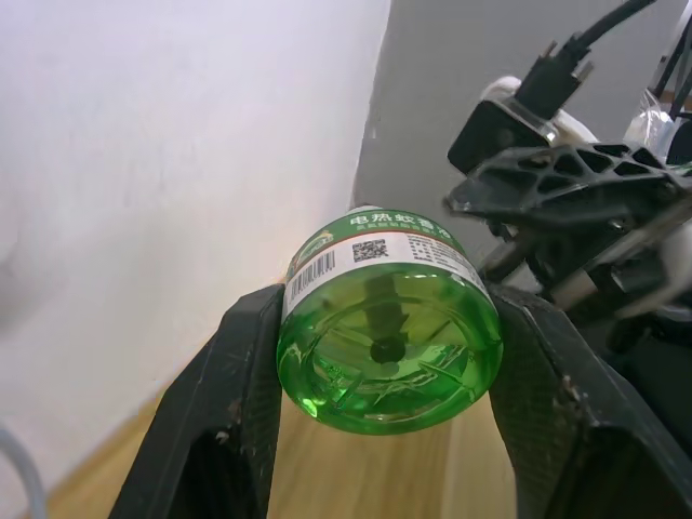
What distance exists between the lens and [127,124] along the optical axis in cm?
24.3

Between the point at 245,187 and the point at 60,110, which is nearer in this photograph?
the point at 60,110

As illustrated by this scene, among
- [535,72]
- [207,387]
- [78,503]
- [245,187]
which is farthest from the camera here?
[245,187]

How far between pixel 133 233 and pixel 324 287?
0.763 feet

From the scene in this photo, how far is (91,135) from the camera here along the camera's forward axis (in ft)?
0.73

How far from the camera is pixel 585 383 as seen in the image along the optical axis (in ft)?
0.20

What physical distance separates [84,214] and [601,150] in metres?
0.24

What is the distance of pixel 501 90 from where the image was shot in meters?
0.17

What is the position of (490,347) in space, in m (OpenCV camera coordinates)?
(0.028, 0.017, 0.080)

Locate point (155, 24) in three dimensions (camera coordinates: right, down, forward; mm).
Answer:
(-105, -130, 239)

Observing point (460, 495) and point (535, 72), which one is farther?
point (460, 495)

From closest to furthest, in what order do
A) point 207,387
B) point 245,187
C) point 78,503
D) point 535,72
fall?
point 207,387 < point 535,72 < point 78,503 < point 245,187

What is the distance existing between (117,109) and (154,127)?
0.097 ft

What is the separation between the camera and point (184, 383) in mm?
66

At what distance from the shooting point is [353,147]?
0.67 meters

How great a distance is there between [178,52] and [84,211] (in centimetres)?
11.3

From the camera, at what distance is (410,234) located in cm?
8.5

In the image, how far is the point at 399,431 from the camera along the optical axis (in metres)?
0.09

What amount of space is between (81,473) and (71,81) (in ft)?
0.80

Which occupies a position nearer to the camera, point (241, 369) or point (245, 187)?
point (241, 369)

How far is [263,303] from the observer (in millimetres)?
85

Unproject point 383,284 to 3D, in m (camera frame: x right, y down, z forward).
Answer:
(0.007, 0.005, 0.076)

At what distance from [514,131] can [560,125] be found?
1.8cm
